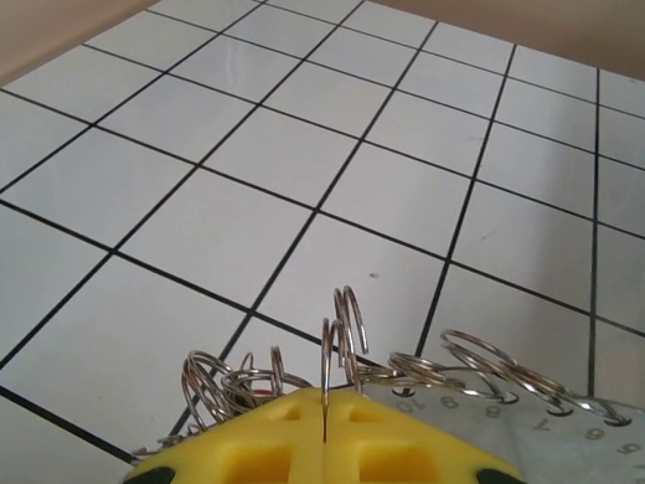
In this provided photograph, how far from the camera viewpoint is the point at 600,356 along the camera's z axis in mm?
303

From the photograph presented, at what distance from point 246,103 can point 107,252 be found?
0.198 meters

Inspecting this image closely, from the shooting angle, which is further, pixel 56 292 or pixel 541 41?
pixel 541 41

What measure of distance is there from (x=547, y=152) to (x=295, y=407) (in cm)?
43.5

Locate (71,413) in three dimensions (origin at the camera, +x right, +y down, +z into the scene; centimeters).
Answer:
(-12.5, 8.6, 24.3)

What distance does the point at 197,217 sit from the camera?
1.119ft

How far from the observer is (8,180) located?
34.3cm

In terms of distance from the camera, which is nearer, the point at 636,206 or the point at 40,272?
the point at 40,272

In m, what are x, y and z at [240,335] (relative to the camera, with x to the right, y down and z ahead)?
(-0.048, 0.054, 0.284)

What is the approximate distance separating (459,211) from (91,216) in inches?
10.50

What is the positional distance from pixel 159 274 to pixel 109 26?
36.7cm

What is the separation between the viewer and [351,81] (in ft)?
1.611

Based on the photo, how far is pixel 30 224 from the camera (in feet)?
1.049

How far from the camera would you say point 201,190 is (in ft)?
1.181

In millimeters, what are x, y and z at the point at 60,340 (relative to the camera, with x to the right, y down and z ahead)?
(-144, 54, 268)

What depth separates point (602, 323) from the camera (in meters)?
0.321

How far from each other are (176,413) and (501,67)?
0.499m

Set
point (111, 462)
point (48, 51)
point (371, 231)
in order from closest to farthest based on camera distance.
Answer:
1. point (111, 462)
2. point (371, 231)
3. point (48, 51)

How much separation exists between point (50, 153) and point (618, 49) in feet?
2.123

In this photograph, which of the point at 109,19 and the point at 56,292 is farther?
the point at 109,19

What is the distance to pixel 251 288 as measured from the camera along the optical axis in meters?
0.307

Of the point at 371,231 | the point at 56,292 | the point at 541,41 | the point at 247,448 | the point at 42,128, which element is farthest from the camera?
the point at 541,41

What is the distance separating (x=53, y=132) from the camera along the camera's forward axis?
15.11 inches
